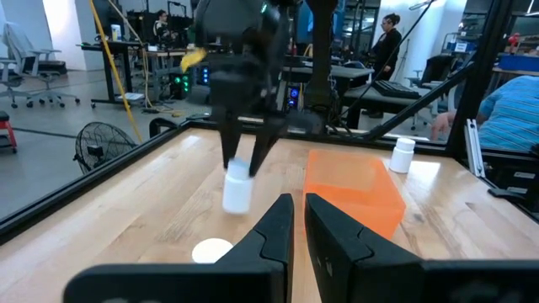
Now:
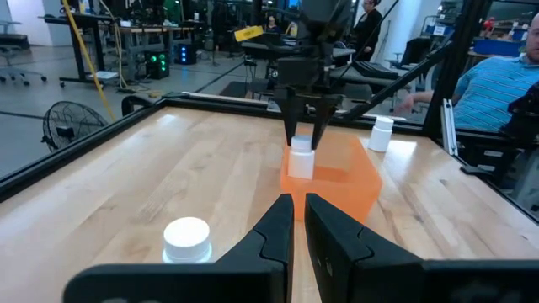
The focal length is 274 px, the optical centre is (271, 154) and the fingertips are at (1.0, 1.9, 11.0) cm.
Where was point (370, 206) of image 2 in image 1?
[393, 229]
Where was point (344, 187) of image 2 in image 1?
[366, 209]
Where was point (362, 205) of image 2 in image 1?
[385, 228]
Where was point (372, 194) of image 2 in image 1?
[395, 217]
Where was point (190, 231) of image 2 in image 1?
[215, 251]
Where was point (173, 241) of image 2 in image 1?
[198, 260]
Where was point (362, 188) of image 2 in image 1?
[385, 210]
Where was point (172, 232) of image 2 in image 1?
[198, 252]
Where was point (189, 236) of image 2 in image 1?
[213, 255]
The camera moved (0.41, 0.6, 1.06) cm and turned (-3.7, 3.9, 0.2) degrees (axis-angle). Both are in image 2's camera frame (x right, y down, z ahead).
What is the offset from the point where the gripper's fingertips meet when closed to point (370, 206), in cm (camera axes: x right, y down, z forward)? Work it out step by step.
Match in image 1: (393, 229)
Lens distortion: small
Without the rotation = (393, 229) rotated by (3.7, -3.9, -0.2) degrees = (370, 208)
Shift in y = 208 − 206 = 2 px, too small to triangulate
Depth ≈ 34.2 cm
Right of the camera = (x − centre x) × depth / focal length = (370 − 271) × 34.2 / 274 = 12.4 cm
Down from the camera = (y − centre y) × depth / focal length = (206 − 154) × 34.2 / 274 = 6.5 cm
From the fingertips = (right, down, depth) − fingertips = (12.4, 6.5, 34.2) − (1.0, 1.9, 11.0) = (11.4, 4.6, 23.2) cm
Would closing now pinch that exact spot? no
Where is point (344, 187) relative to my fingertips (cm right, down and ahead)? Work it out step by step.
Match in image 1: (366, 209)
Lens distortion: small
Without the rotation = (366, 209) rotated by (3.7, -3.9, -0.2) degrees = (345, 190)
Shift in y = 190 − 187 = 3 px, too small to triangulate
Depth ≈ 32.2 cm
Right of the camera = (x − centre x) × depth / focal length = (344 − 271) × 32.2 / 274 = 8.6 cm
Down from the camera = (y − centre y) × depth / focal length = (187 − 154) × 32.2 / 274 = 3.9 cm
From the fingertips = (right, down, depth) − fingertips = (8.6, 3.9, 32.2) − (1.0, 1.9, 11.0) = (7.6, 2.0, 21.2) cm
Would closing now pinch that exact spot? no
